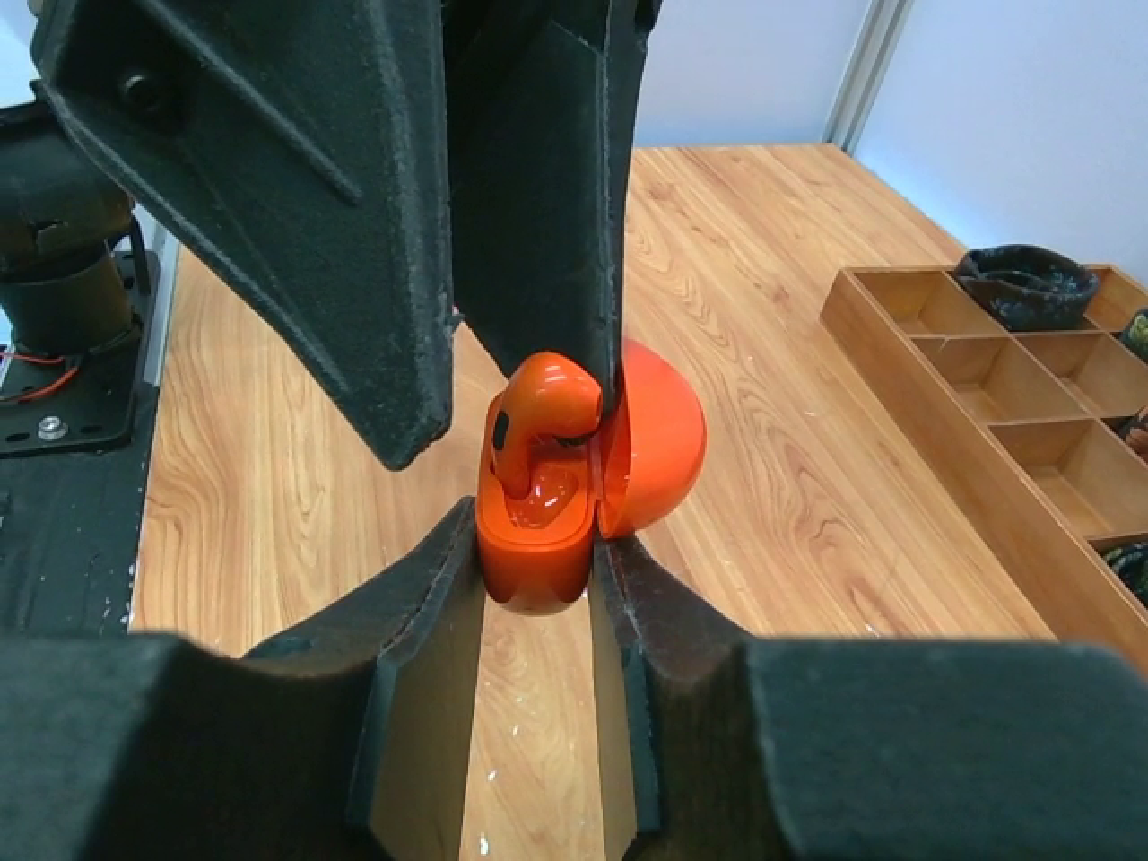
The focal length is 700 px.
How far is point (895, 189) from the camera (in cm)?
80.5
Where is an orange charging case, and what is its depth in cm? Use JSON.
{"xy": [628, 467], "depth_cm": 11.4}
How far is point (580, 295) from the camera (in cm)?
12.6
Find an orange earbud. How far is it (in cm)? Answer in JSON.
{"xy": [551, 399], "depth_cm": 11.4}
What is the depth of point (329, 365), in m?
0.10
